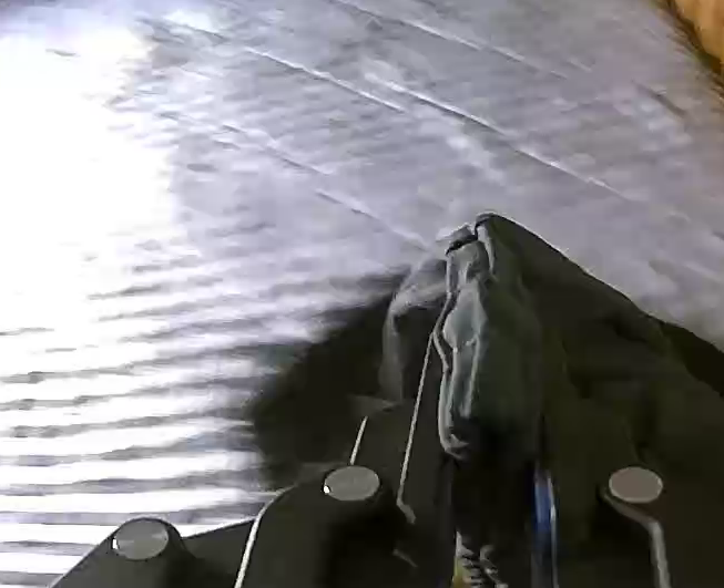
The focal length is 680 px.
3D dist pixel x=377, y=455 to pixel x=308, y=41 (centimeters): 59
distance camera to pixel x=194, y=41 (centimeters): 66
pixel x=248, y=274 depth (from camera) (centimeters): 47
range to pixel x=308, y=41 (centimeters): 62
pixel x=652, y=585 compared to pixel x=377, y=455, nearer: pixel x=652, y=585
camera-to-pixel x=427, y=120 distance (centimeters): 52
pixel x=88, y=297 range from camera (centimeters): 49
measured distance pixel x=248, y=274 to pixel x=88, y=297 (centimeters): 13
